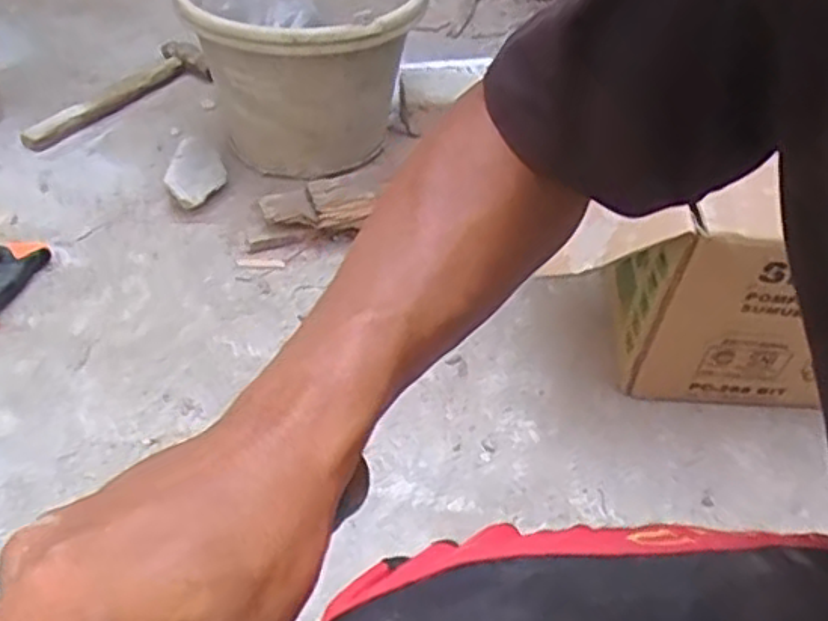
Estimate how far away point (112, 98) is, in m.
1.15
